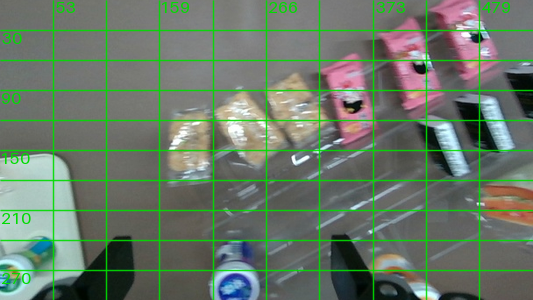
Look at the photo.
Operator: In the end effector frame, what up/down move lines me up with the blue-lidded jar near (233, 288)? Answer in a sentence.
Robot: The up/down move of the end effector in its own frame that lines it up with the blue-lidded jar near (233, 288) is 17.6 centimeters down.
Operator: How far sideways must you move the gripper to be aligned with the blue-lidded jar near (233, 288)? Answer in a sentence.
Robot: Compared with the fingertips, the blue-lidded jar near (233, 288) sits off to the side by 1.9 centimeters to the left.
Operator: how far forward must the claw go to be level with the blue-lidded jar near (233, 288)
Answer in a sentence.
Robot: Counting only the direction the gripper points, the blue-lidded jar near (233, 288) is ahead of the jaw tips by 22.7 centimeters.
